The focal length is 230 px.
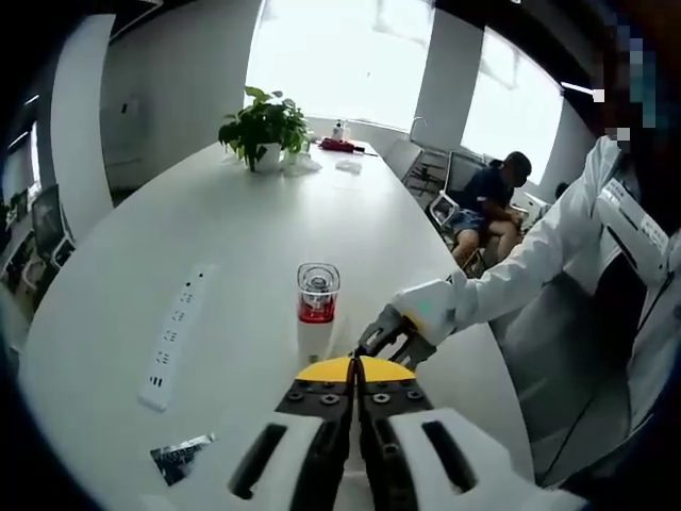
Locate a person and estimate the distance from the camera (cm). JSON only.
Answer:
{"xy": [484, 203], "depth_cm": 135.1}

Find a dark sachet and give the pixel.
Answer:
(181, 456)

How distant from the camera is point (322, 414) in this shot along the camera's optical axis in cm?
6.4

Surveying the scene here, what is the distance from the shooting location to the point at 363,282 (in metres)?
0.437

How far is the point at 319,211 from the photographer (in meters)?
0.637

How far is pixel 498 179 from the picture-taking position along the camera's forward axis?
128.2 centimetres

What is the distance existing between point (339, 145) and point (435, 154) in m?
1.289

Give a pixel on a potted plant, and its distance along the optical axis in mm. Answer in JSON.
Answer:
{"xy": [261, 126], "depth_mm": 690}

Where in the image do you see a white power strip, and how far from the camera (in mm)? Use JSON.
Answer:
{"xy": [170, 339], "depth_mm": 260}

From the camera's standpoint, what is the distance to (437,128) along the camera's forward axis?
2.042 meters

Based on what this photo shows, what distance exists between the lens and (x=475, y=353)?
1.087ft

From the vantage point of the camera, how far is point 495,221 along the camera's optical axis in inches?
52.07

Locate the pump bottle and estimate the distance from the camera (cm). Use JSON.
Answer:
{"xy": [316, 312], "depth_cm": 21.2}

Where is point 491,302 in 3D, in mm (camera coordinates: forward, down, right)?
(246, 62, 192)

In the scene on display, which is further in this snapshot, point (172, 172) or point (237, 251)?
point (172, 172)

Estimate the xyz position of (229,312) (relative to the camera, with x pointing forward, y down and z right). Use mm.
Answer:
(330, 94, -191)

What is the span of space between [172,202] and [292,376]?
67.4 cm

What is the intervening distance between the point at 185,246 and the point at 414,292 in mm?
492

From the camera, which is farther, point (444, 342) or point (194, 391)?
point (444, 342)

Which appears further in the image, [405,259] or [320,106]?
[320,106]

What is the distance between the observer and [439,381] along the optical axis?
0.288 meters

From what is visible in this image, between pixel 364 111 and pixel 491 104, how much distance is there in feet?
5.252
